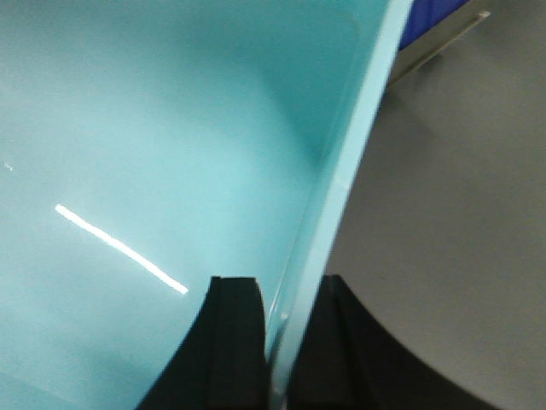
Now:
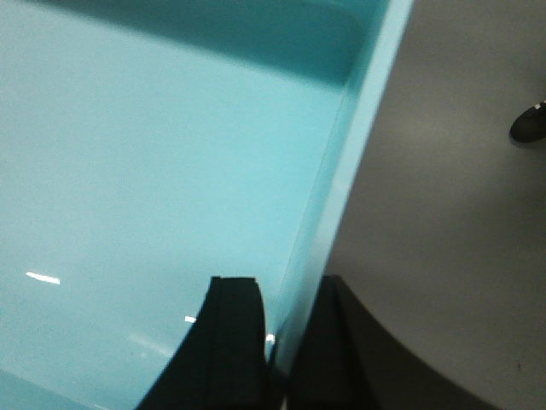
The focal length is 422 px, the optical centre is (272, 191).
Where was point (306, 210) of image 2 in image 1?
[305, 211]
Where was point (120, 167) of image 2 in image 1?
[118, 168]
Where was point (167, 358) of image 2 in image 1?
[165, 360]
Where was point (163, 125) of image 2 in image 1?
[161, 126]
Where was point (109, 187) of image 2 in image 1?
[107, 188]
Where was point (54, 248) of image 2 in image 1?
[51, 250]
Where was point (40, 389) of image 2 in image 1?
[38, 391]
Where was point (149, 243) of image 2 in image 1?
[148, 244]
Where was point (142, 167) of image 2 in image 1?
[141, 168]
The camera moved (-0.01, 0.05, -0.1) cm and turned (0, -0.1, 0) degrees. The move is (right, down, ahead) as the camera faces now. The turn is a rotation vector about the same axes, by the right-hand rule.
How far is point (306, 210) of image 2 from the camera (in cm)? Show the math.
Match in image 1: (305, 211)
Lens distortion: small
With the camera's turn undone = (305, 211) rotated by (0, 0.1, 0) degrees = (306, 211)
Shift in y = 211 - 210 = 1 px, too small to triangulate
Depth by eye ≈ 19.0 cm
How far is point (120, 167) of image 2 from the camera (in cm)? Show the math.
Match in image 1: (118, 168)
Lens distortion: small
With the camera's turn undone = (118, 168) rotated by (0, 0.1, 0) degrees = (119, 168)
Shift in x = 119 - 120 = -1 px, too small to triangulate
Depth by eye ≈ 20.1 cm
